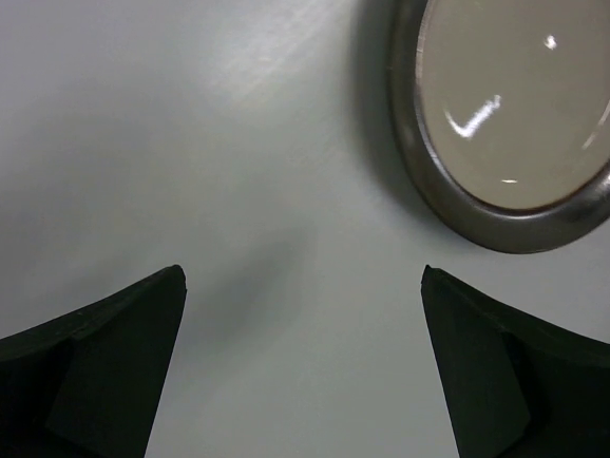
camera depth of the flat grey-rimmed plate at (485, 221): 253 mm.
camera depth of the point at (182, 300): 152 mm.
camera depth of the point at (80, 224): 209 mm.
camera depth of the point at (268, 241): 238 mm.
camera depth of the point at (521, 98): 250 mm.
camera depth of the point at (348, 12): 215 mm.
